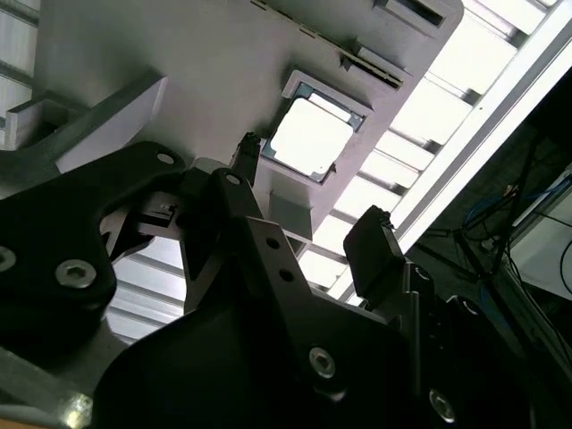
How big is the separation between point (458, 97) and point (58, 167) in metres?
0.23

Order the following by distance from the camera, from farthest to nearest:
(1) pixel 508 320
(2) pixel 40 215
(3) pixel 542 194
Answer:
(3) pixel 542 194
(1) pixel 508 320
(2) pixel 40 215

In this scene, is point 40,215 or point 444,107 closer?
point 40,215

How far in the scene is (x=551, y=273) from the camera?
124.8 centimetres

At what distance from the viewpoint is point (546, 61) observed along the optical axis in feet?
0.72

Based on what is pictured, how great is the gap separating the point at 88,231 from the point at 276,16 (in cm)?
17.8

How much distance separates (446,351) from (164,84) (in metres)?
0.21

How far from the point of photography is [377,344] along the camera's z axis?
79 millimetres

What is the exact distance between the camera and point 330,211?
0.912ft

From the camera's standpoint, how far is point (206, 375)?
0.194 ft

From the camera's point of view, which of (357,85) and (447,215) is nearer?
(357,85)

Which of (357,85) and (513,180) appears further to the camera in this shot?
(513,180)

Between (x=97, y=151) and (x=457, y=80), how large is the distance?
214 mm

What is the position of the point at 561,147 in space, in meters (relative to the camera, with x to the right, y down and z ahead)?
(0.881, -0.206, 1.113)

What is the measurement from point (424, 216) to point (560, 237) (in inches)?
46.43

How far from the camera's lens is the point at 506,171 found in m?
1.18

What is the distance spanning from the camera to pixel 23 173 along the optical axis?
0.359 feet

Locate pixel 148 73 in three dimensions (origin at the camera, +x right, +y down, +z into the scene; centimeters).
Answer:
(-8.5, -8.7, 22.0)

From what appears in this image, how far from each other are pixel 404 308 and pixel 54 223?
8.7 cm

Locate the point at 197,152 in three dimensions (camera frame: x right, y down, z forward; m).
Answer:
(-0.061, -0.043, 0.250)

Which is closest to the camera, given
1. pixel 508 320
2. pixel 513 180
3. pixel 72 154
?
pixel 72 154

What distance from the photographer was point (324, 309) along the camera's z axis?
0.08 metres

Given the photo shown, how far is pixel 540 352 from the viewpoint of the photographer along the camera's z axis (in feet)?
2.85
